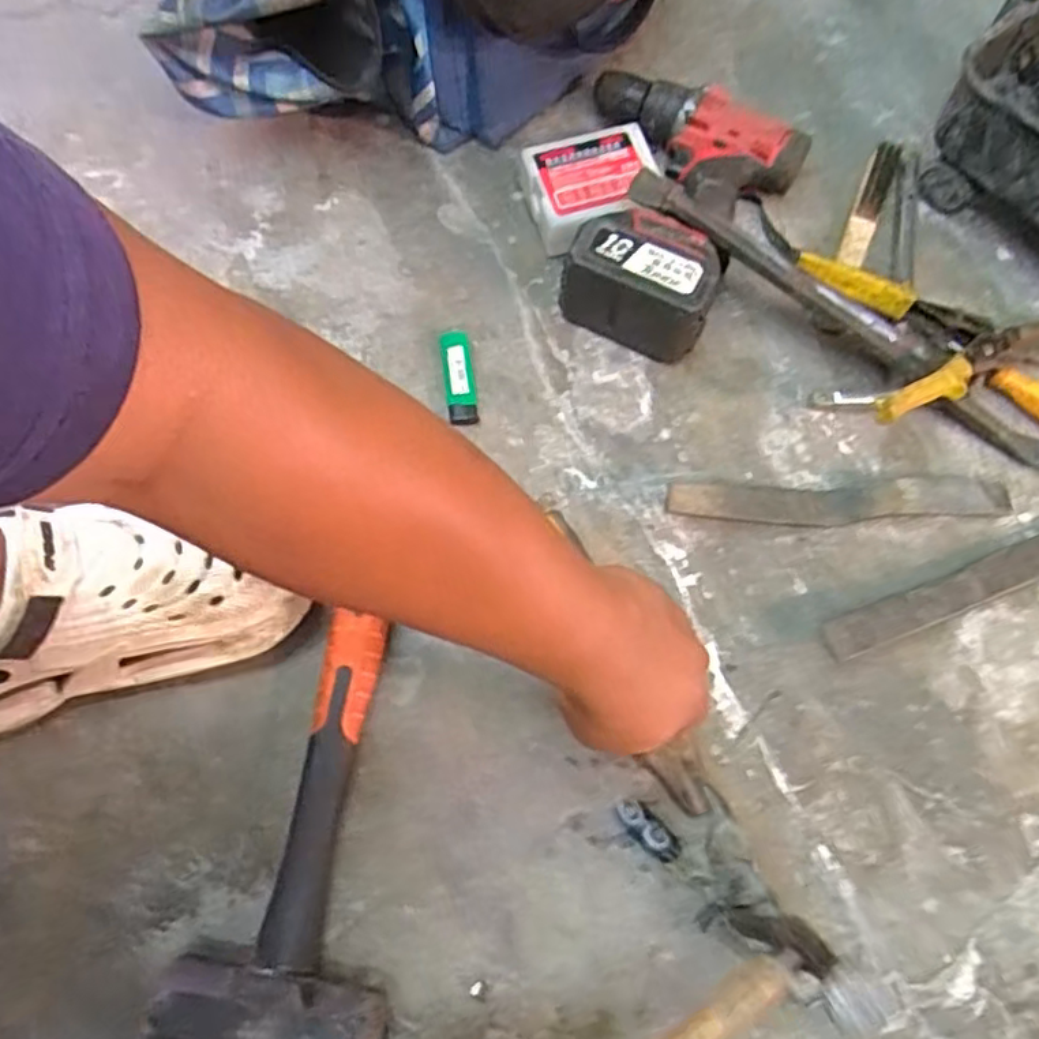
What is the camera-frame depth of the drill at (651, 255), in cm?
67.1
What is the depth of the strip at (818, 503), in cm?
59.1
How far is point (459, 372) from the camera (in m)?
0.626
